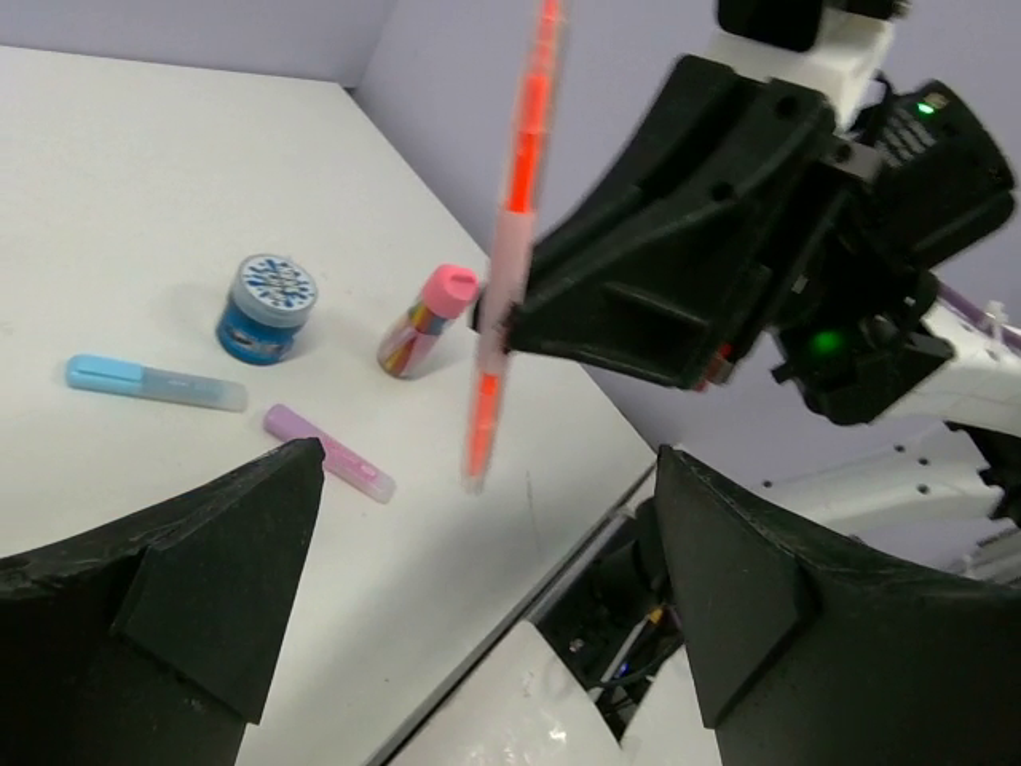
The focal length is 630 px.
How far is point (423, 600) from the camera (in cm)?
48.6
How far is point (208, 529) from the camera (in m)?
0.10
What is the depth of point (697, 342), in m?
0.21
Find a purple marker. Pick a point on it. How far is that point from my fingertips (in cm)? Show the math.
Where the fingertips would meet: pixel (485, 459), depth: about 14.9 cm
Purple marker: pixel (281, 422), depth: about 49.0 cm
Ahead = object depth - fingertip depth = 49.0 - 14.9 = 34.1 cm
Right of the fingertips: about -17.3 cm
Down from the fingertips: about 0.9 cm
Total distance = sqrt(ahead^2 + right^2 + down^2) = sqrt(34.1^2 + (-17.3)^2 + 0.9^2) = 38.2 cm
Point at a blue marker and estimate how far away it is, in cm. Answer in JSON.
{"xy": [90, 374], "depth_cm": 42.7}
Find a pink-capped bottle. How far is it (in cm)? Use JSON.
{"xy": [449, 294], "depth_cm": 53.7}
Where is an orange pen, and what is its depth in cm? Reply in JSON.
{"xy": [516, 219], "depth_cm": 15.1}
